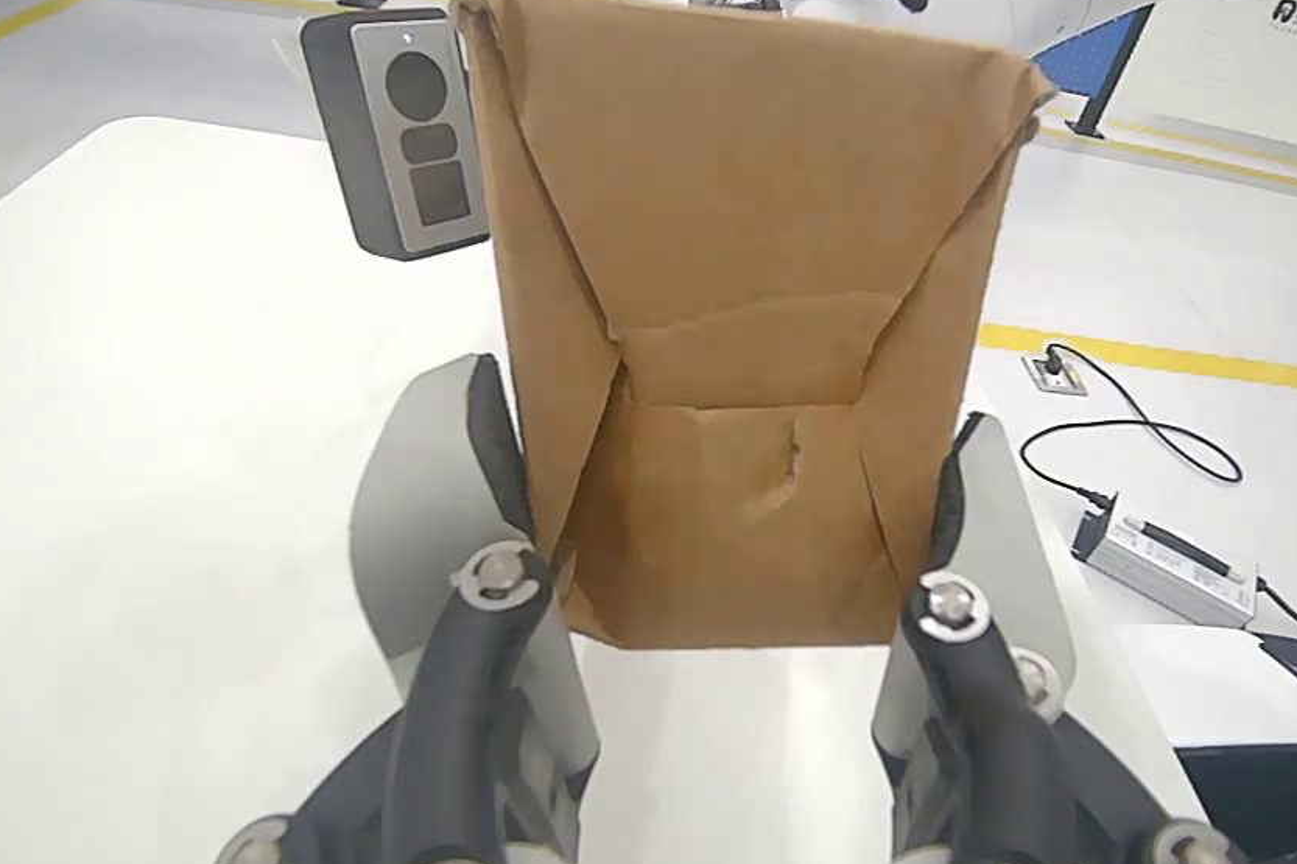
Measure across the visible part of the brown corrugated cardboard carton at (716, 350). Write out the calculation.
Real span ~ 8.9 cm
Opposite edges: (681, 646), (756, 14)
Span in the image = sqrt((756 - 681)**2 + (646 - 14)**2) = 636 px
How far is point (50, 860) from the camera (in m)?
0.19
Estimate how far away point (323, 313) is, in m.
0.39
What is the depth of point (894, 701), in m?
0.09
